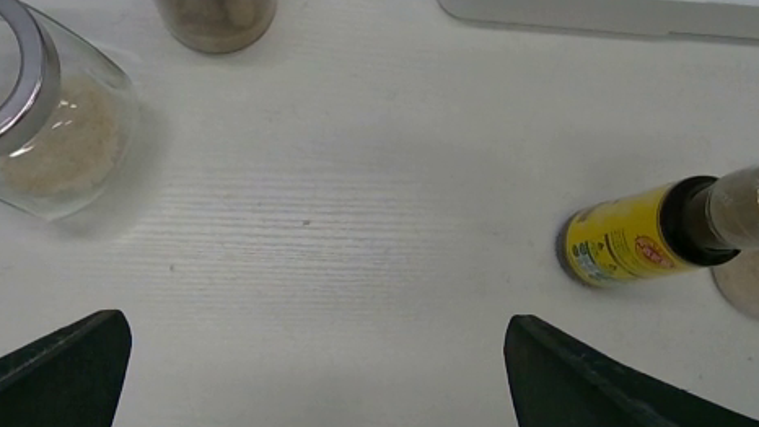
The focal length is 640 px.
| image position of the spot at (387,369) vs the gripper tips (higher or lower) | lower |
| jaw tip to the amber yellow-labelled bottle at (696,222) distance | 16 centimetres |
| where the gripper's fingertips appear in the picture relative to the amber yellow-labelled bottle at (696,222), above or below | below |
